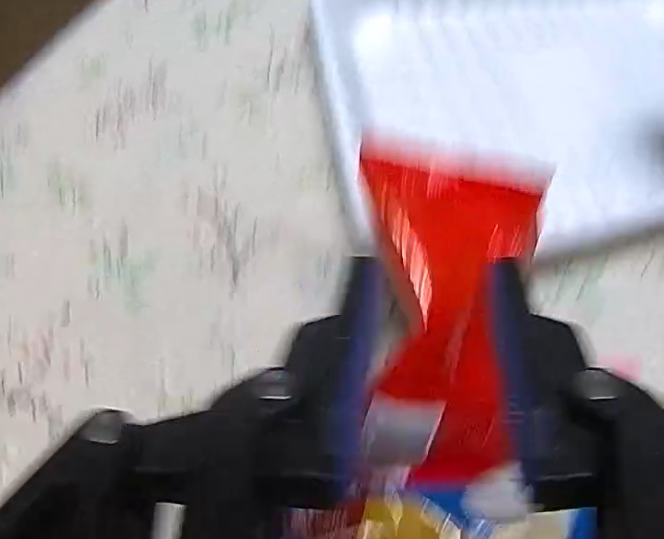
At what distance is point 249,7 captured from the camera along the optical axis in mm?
322

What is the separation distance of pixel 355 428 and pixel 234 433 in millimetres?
20

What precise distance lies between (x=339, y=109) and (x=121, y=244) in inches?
4.75

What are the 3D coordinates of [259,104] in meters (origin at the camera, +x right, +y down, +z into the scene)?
(-0.040, -0.085, 0.289)

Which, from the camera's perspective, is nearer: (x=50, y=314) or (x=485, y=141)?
(x=50, y=314)

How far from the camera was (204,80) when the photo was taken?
298 mm

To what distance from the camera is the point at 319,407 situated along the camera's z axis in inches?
3.39

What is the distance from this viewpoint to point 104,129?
0.284 m

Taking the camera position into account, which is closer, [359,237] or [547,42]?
[359,237]

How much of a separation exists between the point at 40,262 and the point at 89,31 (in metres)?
0.161

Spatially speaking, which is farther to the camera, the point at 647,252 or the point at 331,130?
the point at 331,130

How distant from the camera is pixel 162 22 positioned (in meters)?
0.320

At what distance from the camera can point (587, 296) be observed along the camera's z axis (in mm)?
236

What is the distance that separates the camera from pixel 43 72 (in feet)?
1.003

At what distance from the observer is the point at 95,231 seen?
0.845ft

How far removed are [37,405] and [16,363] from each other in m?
0.022

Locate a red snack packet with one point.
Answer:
(451, 205)

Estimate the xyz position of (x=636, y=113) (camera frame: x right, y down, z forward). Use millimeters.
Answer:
(171, -83, 278)

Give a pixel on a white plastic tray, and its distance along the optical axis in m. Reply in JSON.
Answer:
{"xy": [496, 21], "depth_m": 0.312}
